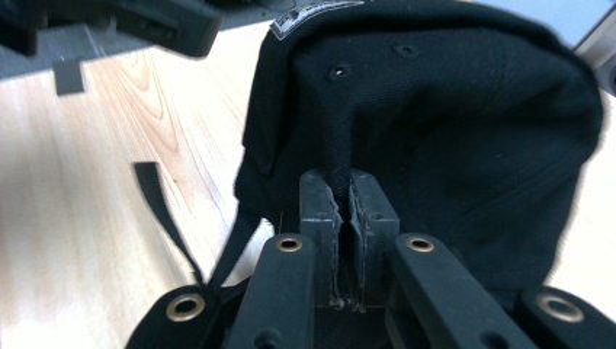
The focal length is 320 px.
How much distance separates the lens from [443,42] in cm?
12.1

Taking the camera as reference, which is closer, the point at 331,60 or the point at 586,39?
the point at 331,60

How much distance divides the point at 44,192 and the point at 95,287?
0.275ft

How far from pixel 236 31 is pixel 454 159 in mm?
298

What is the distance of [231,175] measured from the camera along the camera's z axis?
24.5 cm

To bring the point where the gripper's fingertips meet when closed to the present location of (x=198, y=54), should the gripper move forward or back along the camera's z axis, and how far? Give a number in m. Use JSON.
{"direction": "forward", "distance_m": 0.030}

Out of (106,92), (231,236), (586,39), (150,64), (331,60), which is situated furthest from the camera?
(586,39)

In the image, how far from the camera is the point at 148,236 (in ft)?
0.692

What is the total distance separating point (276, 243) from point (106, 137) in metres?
0.241

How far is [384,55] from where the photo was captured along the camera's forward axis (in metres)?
0.119

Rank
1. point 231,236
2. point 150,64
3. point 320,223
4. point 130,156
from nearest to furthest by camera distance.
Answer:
point 320,223 < point 231,236 < point 130,156 < point 150,64

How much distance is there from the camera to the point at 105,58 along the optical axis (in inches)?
11.85

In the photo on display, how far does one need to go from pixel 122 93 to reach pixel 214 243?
16.9 cm

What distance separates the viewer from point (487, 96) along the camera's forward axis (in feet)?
0.400

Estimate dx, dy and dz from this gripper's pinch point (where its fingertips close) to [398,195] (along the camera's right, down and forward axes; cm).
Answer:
(3.2, 0.3, 3.0)

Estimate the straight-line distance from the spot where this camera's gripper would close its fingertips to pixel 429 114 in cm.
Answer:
5.4

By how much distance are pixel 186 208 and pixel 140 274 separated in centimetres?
5.1

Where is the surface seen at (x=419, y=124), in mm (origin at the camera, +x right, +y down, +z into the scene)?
(48, -21, 134)

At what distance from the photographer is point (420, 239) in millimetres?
72

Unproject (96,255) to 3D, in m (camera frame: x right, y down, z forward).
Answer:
(-0.135, 0.052, 0.200)

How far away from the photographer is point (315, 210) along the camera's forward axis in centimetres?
8.2

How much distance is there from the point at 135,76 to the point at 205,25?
0.656 ft

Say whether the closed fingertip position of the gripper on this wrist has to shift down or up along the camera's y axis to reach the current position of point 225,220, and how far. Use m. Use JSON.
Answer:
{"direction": "down", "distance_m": 0.026}

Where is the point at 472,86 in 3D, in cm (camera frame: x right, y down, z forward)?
(6.1, -3.2, 11.6)

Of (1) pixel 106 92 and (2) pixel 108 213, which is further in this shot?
(1) pixel 106 92

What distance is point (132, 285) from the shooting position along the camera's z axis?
0.632 ft

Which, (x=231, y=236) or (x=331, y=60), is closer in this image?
(x=331, y=60)
